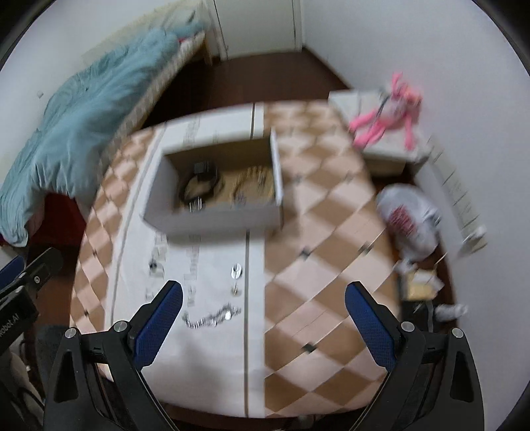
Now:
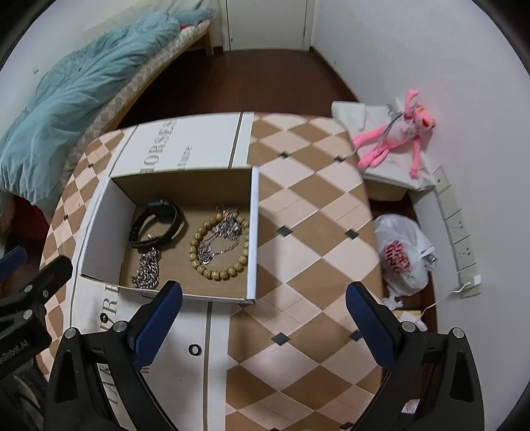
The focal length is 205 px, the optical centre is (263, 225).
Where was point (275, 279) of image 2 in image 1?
[297, 211]
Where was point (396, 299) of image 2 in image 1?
[410, 262]
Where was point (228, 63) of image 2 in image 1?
[226, 71]
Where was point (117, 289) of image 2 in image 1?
[166, 239]
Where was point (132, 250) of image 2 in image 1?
[181, 206]
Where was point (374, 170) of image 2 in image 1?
[373, 150]
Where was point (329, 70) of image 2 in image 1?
[323, 65]
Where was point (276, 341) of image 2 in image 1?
[302, 255]
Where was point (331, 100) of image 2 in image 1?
[327, 92]
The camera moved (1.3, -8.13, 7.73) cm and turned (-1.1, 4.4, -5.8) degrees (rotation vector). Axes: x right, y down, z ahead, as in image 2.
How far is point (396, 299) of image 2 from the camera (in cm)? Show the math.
In image 1: (410, 262)
Lens distortion: too large to triangulate
Estimated depth ≈ 58.6 cm
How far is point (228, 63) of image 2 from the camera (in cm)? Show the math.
In image 1: (226, 71)
Lens distortion: too large to triangulate
Estimated depth ≈ 141.1 cm
